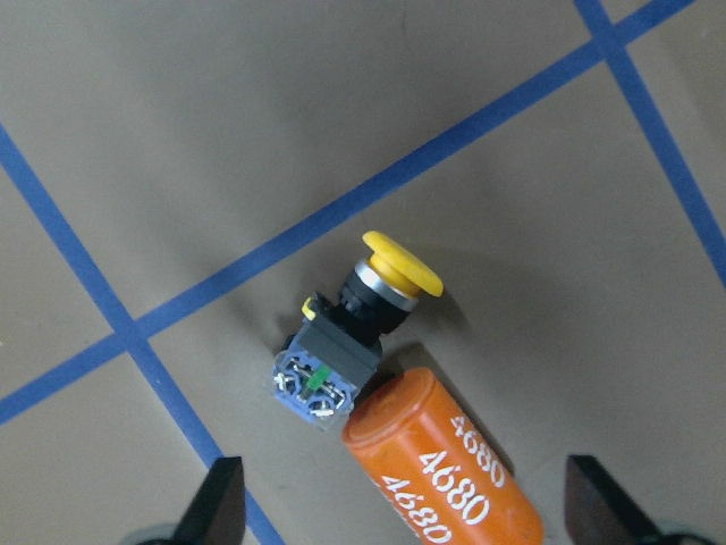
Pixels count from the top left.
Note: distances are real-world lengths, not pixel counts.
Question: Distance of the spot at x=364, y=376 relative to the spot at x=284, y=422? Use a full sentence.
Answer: The straight-line distance between the spot at x=284, y=422 and the spot at x=364, y=376 is 5.5 cm.

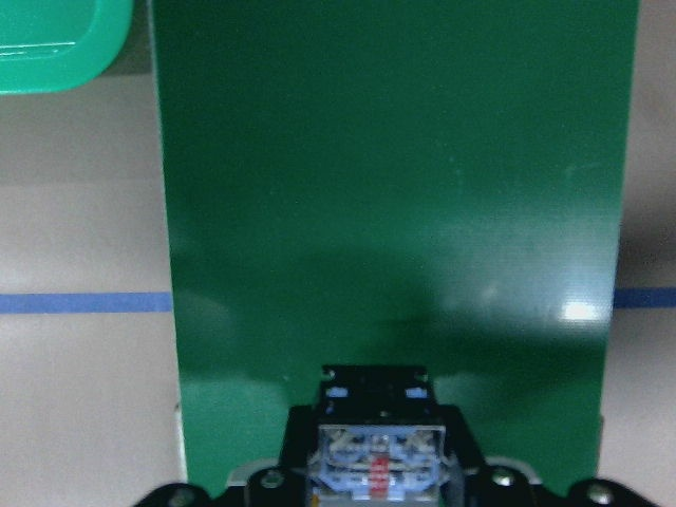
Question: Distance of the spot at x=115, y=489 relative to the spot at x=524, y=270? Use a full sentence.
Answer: The straight-line distance between the spot at x=524, y=270 and the spot at x=115, y=489 is 23.8 cm.

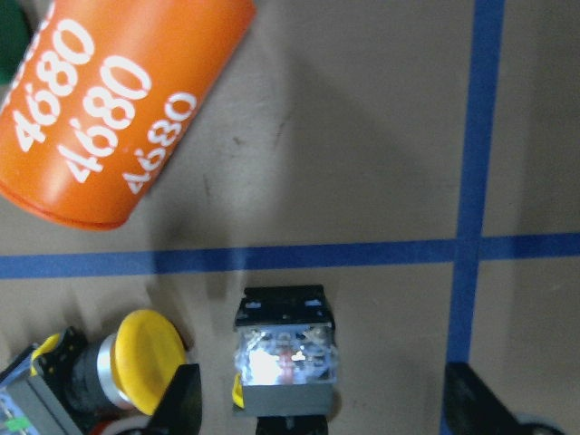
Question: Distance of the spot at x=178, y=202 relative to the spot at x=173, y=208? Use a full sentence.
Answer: The straight-line distance between the spot at x=173, y=208 and the spot at x=178, y=202 is 0.3 cm.

